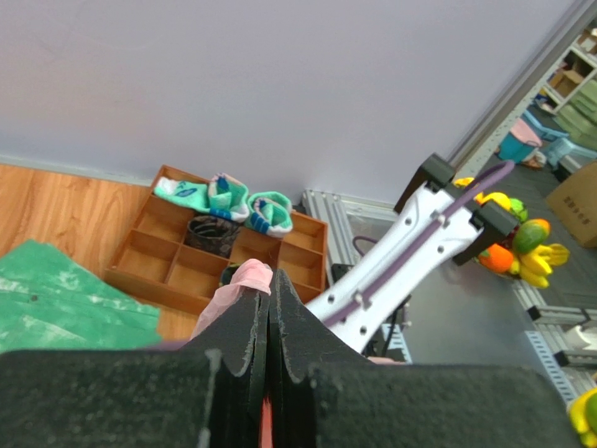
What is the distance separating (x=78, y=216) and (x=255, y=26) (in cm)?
43.5

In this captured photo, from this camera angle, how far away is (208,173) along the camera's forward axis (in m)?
0.870

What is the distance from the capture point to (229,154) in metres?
0.840

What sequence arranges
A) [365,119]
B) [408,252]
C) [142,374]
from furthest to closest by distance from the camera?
[365,119] → [408,252] → [142,374]

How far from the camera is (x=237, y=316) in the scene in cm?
9.8

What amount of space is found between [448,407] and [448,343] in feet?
2.764

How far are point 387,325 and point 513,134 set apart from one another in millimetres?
3064

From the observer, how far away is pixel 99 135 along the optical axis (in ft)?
2.465

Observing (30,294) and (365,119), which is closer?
(30,294)

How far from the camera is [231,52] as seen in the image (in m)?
0.675

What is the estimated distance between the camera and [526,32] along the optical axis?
2.423 ft

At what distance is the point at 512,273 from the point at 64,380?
3.559 feet

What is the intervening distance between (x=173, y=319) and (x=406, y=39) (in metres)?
0.609

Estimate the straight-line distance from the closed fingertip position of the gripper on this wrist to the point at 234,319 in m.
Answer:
0.053

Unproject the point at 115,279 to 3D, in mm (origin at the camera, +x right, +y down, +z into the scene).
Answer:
(-275, 84, 586)

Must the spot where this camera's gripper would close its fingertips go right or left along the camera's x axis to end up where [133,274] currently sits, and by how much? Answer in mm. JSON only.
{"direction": "left", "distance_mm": 236}

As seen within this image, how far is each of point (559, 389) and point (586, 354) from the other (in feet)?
0.447

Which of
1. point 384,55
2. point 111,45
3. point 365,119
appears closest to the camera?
point 111,45

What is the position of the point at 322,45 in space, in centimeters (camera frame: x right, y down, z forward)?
(3.9, -30.4, 69.2)

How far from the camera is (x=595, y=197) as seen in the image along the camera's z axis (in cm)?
293.0

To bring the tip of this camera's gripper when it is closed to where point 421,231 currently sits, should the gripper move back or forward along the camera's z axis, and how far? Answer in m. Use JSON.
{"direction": "forward", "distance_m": 0.196}

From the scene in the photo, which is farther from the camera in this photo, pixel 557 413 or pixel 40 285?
pixel 40 285

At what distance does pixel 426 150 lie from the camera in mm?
921

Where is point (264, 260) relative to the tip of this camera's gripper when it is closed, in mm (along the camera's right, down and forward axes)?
(-53, 47, 598)

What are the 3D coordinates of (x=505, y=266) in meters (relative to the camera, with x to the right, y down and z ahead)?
(0.475, 0.098, 0.958)

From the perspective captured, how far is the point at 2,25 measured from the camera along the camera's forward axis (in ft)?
1.900

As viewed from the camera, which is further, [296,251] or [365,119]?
[365,119]
